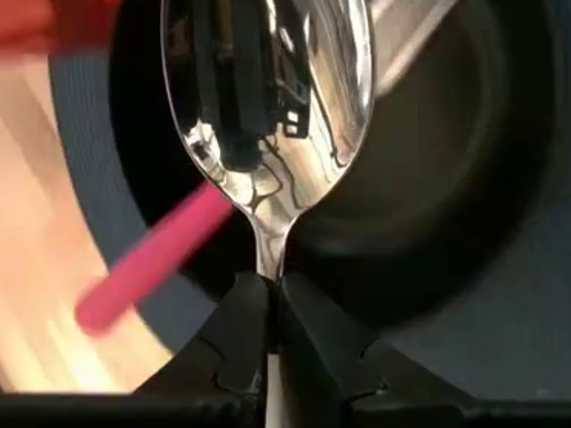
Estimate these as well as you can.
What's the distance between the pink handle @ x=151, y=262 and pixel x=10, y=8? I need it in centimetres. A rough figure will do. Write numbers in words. Eleven centimetres
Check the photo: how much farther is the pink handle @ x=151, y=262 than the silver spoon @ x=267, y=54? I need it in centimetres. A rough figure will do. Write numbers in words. Nine centimetres
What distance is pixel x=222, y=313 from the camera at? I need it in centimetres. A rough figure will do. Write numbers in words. Eight centimetres
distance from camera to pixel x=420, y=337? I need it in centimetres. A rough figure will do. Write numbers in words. Twenty-two centimetres
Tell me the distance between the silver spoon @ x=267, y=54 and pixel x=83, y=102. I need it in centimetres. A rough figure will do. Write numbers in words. Twenty-three centimetres
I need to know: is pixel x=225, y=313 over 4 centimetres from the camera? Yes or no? Yes
